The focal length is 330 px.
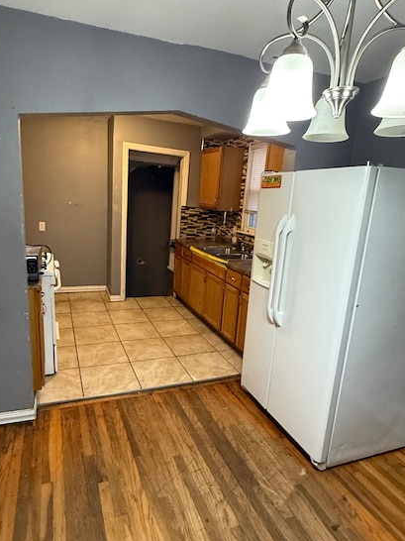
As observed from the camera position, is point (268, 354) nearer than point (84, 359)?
Yes

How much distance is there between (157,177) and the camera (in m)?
5.22

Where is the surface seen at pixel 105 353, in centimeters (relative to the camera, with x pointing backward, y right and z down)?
(-321, -98, 83)

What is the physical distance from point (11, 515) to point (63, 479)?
0.98 ft

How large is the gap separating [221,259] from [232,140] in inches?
76.7

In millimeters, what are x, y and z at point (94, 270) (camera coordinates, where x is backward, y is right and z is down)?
(-5000, -1697, 14)

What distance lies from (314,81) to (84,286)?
156 inches

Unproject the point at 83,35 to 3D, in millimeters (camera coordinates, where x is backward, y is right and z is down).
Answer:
(-1892, -697, -1357)

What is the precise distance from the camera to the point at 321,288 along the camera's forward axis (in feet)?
6.56

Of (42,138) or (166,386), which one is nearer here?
(166,386)

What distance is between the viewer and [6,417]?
2130mm

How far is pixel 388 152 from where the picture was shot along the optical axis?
8.55 ft

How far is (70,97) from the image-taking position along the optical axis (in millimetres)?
1913

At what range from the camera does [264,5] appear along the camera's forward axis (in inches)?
67.8

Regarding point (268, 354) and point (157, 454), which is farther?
point (268, 354)

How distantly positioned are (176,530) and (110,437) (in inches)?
29.7

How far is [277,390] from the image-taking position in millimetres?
2389

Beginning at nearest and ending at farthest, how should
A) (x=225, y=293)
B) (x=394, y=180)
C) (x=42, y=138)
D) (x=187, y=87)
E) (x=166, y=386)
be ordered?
(x=394, y=180) < (x=187, y=87) < (x=166, y=386) < (x=225, y=293) < (x=42, y=138)

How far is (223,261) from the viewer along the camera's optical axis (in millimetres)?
3739

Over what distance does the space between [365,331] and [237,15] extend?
1864 millimetres

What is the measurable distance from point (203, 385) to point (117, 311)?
1941 mm

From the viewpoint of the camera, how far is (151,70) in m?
2.08

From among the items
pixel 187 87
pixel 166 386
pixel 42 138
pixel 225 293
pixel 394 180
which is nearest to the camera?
pixel 394 180
